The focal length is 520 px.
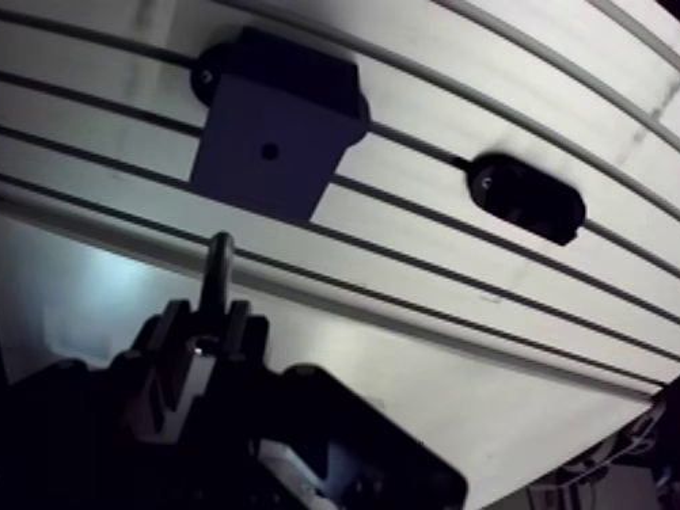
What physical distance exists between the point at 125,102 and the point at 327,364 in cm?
31.7

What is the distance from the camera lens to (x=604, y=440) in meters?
0.645

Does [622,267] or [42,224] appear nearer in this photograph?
[42,224]

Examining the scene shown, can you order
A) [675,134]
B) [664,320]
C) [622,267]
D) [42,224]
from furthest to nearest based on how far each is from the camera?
[664,320] → [622,267] → [42,224] → [675,134]

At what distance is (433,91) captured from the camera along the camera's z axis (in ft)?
1.047

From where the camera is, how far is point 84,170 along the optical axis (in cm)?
36.4

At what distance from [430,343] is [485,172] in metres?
0.197

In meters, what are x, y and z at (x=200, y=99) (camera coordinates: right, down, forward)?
(-0.088, -0.099, 0.312)

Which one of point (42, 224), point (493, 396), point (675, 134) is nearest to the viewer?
point (675, 134)

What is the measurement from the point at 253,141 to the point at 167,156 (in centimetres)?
11.9

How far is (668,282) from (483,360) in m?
0.206

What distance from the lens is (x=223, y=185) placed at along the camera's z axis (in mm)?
287

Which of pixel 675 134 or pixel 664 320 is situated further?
pixel 664 320

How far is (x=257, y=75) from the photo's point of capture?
25.1cm

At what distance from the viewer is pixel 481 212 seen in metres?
0.387

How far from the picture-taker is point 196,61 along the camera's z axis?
29.9 cm

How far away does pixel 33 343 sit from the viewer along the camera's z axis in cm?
51.3

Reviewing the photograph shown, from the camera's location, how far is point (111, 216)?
0.399m

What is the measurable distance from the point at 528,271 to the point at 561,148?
124mm

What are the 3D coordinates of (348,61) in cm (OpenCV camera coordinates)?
(0.6, -11.9, 30.6)

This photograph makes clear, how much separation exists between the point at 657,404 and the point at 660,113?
0.452 metres

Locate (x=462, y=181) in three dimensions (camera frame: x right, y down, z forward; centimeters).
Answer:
(8.9, -5.3, 36.8)

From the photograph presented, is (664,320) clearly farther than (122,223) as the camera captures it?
Yes
